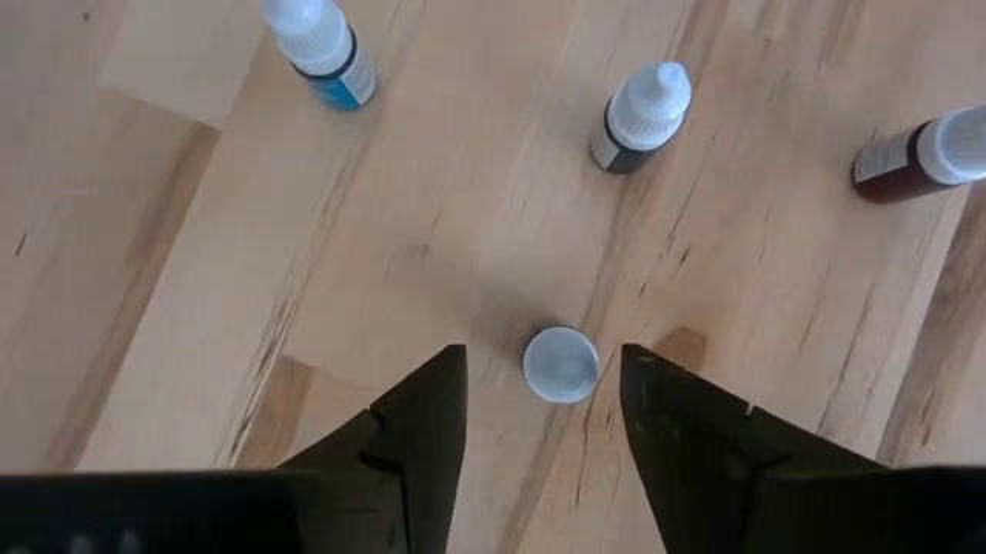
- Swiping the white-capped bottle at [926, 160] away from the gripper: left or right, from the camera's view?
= right
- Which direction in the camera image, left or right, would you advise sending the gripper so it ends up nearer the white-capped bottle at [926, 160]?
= right
